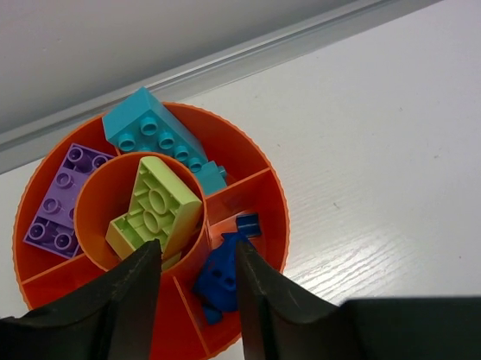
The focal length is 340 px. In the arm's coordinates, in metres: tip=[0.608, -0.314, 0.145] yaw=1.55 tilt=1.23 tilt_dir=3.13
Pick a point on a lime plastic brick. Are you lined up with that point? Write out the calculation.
Lime plastic brick: at (165, 211)
Going straight down, the gripper lands at: (198, 259)
Error right in the image ≈ -0.014 m
Error up in the image ≈ 0.020 m
Image right, in the arm's axes = (cos(yaw), sin(yaw)) = (cos(1.55), sin(1.55)) = (0.021, 1.000)
Image up, in the arm's axes = (-sin(yaw), cos(yaw)) = (-1.000, 0.021)
Move = error right · image right + error up · image up = -0.014 · (0.021, 1.000) + 0.020 · (-1.000, 0.021) = (-0.020, -0.014) m
Goal = tip + move = (0.608, -0.314) + (-0.020, -0.014) = (0.588, -0.328) m
Distance to move = √((-0.020)² + (-0.014)²) = 0.024 m
Lined up (within 0.02 m)? 0.024 ≥ 0.02, so no
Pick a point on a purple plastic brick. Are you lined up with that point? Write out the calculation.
Purple plastic brick: at (51, 233)
Going straight down, the gripper lands at: (198, 259)
Error right in the image ≈ -0.082 m
Error up in the image ≈ 0.017 m
Image right, in the arm's axes = (cos(yaw), sin(yaw)) = (cos(1.55), sin(1.55)) = (0.021, 1.000)
Image up, in the arm's axes = (-sin(yaw), cos(yaw)) = (-1.000, 0.021)
Move = error right · image right + error up · image up = -0.082 · (0.021, 1.000) + 0.017 · (-1.000, 0.021) = (-0.019, -0.082) m
Goal = tip + move = (0.608, -0.314) + (-0.019, -0.082) = (0.589, -0.396) m
Distance to move = √((-0.019)² + (-0.082)²) = 0.084 m
Lined up (within 0.02 m)? 0.084 ≥ 0.02, so no
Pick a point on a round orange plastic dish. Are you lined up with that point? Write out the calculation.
Round orange plastic dish: at (186, 341)
Going straight down, the gripper lands at: (198, 259)
Error right in the image ≈ -0.007 m
Error up in the image ≈ -0.039 m
Image right, in the arm's axes = (cos(yaw), sin(yaw)) = (cos(1.55), sin(1.55)) = (0.021, 1.000)
Image up, in the arm's axes = (-sin(yaw), cos(yaw)) = (-1.000, 0.021)
Move = error right · image right + error up · image up = -0.007 · (0.021, 1.000) + (-0.039) · (-1.000, 0.021) = (0.039, -0.008) m
Goal = tip + move = (0.608, -0.314) + (0.039, -0.008) = (0.647, -0.322) m
Distance to move = √(0.039² + (-0.008)²) = 0.040 m
Lined up (within 0.02 m)? 0.040 ≥ 0.02, so no
